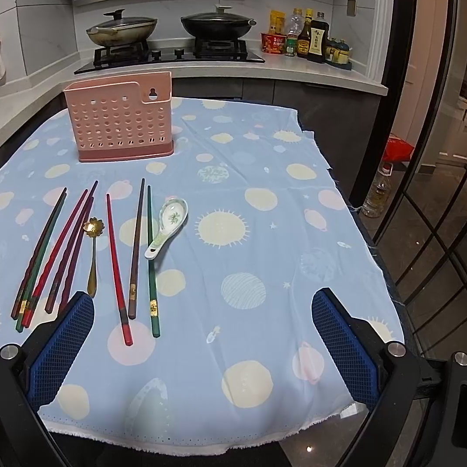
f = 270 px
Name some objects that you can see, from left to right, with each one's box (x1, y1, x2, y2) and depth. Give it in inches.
- green chopstick: [16, 189, 66, 333], 10.3 in
- red chopstick: [21, 189, 89, 328], 9.5 in
- pink plastic basket: [64, 72, 173, 162], 16.7 in
- black gas stove: [75, 39, 265, 74], 40.0 in
- gold spoon: [84, 217, 104, 298], 13.3 in
- white ceramic spoon: [144, 198, 188, 260], 14.4 in
- black wok: [181, 6, 257, 41], 35.2 in
- dark sauce bottle: [307, 12, 329, 63], 37.8 in

